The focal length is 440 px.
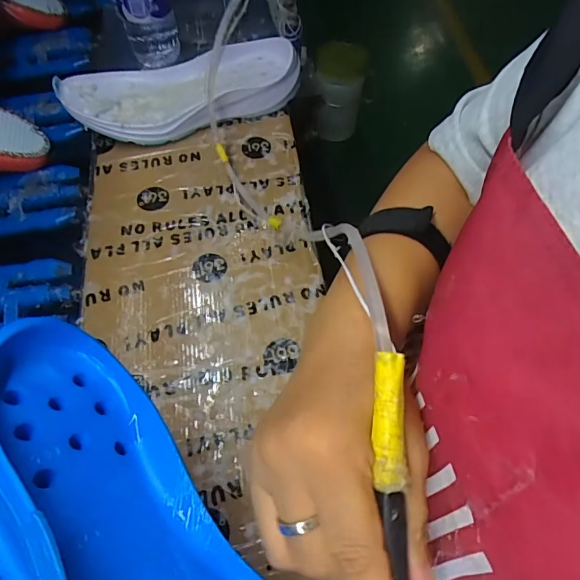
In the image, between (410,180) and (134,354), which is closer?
(410,180)

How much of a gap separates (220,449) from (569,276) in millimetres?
294

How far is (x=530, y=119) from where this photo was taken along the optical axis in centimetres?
20.7

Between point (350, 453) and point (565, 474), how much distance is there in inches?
2.67

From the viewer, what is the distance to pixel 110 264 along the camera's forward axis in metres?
0.443

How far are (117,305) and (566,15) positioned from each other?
1.284 ft

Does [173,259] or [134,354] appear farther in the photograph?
[173,259]

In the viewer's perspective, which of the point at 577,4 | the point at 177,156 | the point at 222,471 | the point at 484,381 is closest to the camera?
the point at 484,381

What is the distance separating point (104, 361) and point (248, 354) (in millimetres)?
166

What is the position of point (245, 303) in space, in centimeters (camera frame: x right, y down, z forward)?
(-4.3, 1.3, 42.2)

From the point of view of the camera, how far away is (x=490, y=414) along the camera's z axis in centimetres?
16.3

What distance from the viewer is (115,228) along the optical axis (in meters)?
0.461

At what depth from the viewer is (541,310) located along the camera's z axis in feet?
0.508

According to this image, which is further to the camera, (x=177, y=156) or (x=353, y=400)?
(x=177, y=156)

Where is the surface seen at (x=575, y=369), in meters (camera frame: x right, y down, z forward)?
(0.093, 0.026, 0.143)

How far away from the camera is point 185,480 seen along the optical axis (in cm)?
21.9

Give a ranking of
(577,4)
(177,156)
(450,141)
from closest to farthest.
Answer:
(577,4) → (450,141) → (177,156)

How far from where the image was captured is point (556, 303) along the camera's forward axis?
0.151m

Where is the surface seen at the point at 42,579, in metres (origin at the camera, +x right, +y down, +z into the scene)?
(-0.095, 0.111, 0.169)

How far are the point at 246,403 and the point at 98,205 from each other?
0.882 feet

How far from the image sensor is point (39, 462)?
0.650 ft

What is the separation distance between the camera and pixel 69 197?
53.1 cm
